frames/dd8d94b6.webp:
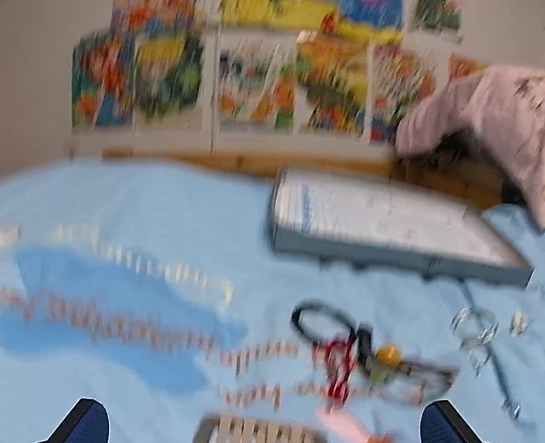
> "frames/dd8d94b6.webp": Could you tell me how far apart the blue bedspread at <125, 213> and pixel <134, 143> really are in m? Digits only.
1.000
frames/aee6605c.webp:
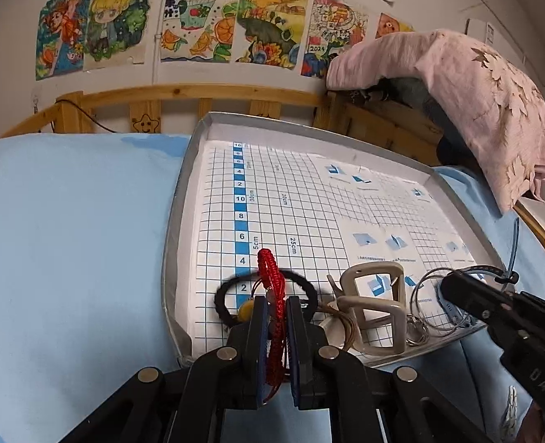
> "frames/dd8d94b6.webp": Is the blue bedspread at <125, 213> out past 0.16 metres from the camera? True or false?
True
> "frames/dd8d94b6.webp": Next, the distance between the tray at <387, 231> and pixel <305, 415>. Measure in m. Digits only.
0.357
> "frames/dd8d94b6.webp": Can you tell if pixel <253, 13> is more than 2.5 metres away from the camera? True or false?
False
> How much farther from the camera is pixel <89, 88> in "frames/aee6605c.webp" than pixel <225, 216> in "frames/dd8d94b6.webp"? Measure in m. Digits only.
0.212
